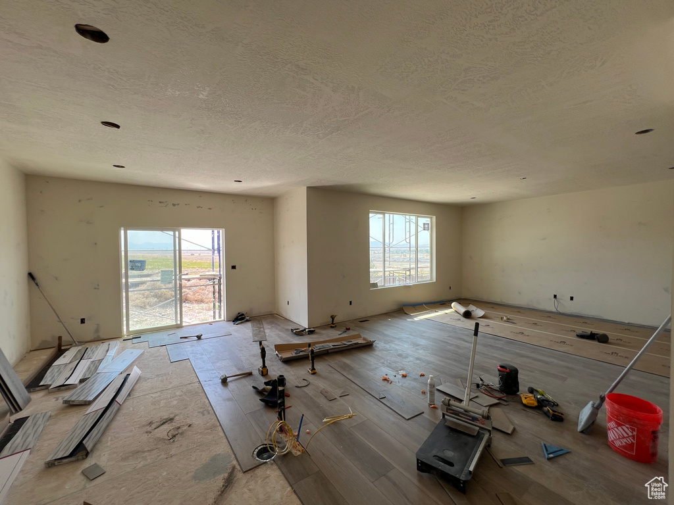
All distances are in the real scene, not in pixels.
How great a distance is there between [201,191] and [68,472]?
454 cm

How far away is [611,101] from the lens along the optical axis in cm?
214

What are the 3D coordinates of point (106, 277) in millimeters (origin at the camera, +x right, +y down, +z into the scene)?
(-3910, 420, 4723)

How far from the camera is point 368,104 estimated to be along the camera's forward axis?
7.11 feet

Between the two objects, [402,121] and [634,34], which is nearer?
[634,34]

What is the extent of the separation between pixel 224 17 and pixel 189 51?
14.1 inches

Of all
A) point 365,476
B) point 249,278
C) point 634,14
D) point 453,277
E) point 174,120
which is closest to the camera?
point 634,14

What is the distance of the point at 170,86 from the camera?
1890 millimetres

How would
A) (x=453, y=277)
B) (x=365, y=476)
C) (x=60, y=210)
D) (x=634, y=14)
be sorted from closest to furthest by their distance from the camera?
(x=634, y=14) → (x=365, y=476) → (x=60, y=210) → (x=453, y=277)

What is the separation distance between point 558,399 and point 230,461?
308cm

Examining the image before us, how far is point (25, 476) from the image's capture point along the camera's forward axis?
190 centimetres

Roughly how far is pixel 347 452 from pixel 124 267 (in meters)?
4.92

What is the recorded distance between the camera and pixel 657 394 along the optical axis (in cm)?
282

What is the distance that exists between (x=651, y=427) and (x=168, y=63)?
13.0 ft

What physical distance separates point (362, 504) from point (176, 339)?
4123mm

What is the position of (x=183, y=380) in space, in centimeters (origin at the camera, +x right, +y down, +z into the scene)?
(-180, 150, 326)

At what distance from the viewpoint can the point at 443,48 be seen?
1.55m

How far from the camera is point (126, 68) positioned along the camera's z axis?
5.57 ft

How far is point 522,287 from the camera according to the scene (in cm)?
681

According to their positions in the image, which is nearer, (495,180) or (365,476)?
(365,476)

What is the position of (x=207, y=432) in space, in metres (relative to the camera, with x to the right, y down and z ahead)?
(-1.08, 1.51, 2.32)

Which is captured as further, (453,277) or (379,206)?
(453,277)

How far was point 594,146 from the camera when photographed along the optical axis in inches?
124
